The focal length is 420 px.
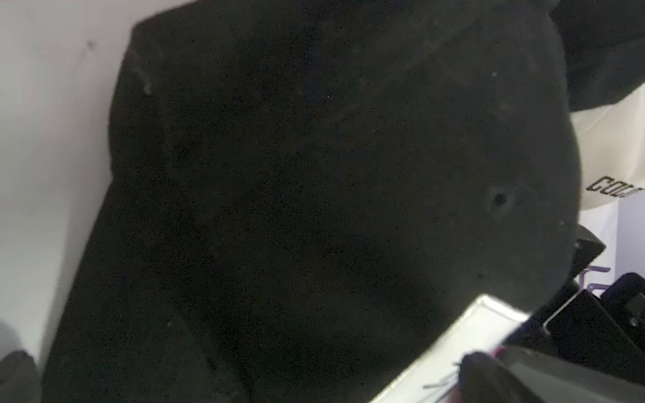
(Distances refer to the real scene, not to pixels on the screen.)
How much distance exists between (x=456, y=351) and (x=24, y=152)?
107mm

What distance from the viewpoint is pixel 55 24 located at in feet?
0.277

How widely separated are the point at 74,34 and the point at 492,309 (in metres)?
0.113

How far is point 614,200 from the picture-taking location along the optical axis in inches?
13.90

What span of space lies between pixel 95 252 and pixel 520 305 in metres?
0.103

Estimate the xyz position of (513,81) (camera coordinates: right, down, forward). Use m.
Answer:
(0.039, -0.024, 0.095)

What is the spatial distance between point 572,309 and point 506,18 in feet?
0.594

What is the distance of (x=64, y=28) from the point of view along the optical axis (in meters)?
0.086

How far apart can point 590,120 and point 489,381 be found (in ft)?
0.841

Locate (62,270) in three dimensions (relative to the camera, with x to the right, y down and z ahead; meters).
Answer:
(-0.062, 0.016, 0.097)

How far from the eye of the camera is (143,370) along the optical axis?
11.4 centimetres

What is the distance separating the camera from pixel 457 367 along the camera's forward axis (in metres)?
0.114

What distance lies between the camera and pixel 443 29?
8.7cm

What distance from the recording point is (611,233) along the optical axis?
2.053 feet

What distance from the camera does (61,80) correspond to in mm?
88

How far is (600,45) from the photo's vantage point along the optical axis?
191 millimetres

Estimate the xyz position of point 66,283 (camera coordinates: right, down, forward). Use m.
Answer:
(-0.062, 0.019, 0.098)
